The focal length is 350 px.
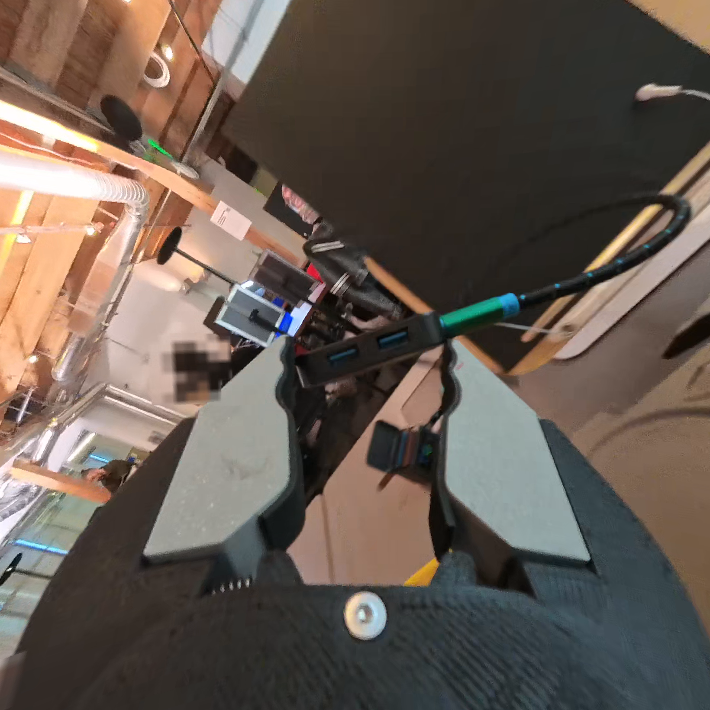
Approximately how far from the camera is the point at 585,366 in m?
0.381

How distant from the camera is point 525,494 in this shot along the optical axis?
0.225 feet

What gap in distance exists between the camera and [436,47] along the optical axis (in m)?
0.349

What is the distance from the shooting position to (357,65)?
38.4 centimetres

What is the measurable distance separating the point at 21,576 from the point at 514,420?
757.6 cm

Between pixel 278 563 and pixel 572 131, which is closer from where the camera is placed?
pixel 278 563

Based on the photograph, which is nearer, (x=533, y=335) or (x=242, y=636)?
(x=242, y=636)

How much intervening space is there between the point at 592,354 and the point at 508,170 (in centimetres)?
21.9

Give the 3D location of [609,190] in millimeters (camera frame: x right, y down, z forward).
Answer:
(225, -141, 303)

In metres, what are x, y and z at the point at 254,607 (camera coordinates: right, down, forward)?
(-0.014, 0.037, 0.049)

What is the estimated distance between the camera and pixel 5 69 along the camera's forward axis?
3030mm

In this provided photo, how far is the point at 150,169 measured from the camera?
3.951 meters

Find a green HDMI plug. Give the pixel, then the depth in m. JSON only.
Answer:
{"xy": [477, 315], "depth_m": 0.128}

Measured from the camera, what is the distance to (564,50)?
1.009 ft

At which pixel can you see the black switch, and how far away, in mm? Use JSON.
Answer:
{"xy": [367, 349], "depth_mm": 130}

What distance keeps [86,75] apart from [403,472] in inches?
211.16

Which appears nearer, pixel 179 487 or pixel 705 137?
pixel 179 487

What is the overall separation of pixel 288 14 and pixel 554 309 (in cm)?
44.2

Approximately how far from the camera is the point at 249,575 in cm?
6.7
